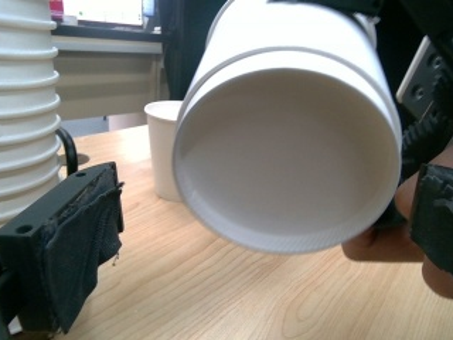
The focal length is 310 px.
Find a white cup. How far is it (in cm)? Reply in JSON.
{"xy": [162, 106], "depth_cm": 38.8}
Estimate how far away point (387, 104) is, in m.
0.063
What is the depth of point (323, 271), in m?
0.300
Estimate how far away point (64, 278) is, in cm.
7.8
